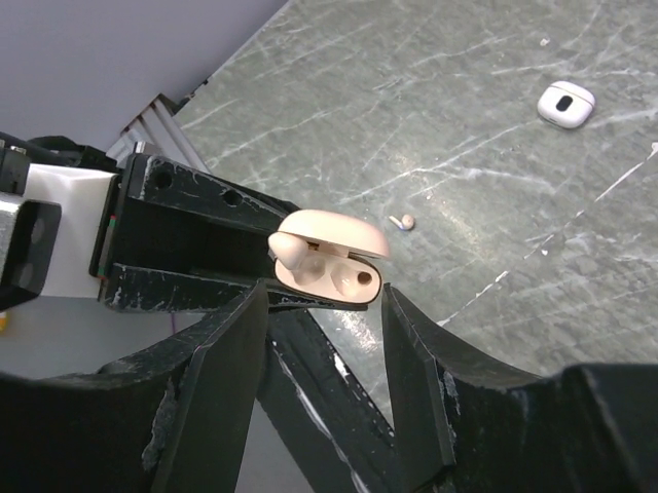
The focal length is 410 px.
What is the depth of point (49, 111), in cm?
56.9
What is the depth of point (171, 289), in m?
0.188
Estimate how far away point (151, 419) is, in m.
0.060
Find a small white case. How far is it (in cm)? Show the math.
Location: (565, 105)
Edge pixels: (544, 93), (588, 115)
Size in the image = √((588 − 544)² + (115 − 93)²) = 49 px
True size ≈ 5.2 cm
Distance from the camera = focal length × true size ÷ size in the image = 410 × 5.2 ÷ 49 = 43.5 cm
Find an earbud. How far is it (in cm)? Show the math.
Location: (289, 247)
Edge pixels: (274, 233), (302, 261)
Size in the image = √((302 − 274)² + (261 − 233)²) = 40 px
True size ≈ 1.8 cm
Distance from the camera = focal length × true size ÷ size in the image = 410 × 1.8 ÷ 40 = 18.4 cm
